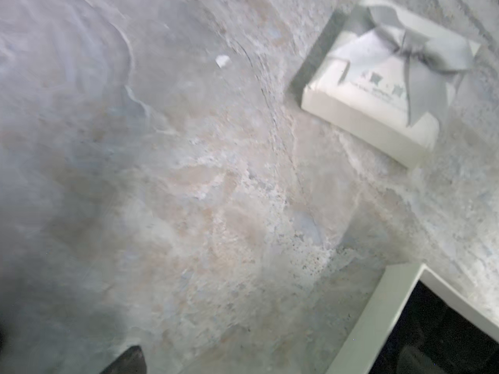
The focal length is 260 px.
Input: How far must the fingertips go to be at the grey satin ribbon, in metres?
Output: Approximately 0.157 m.
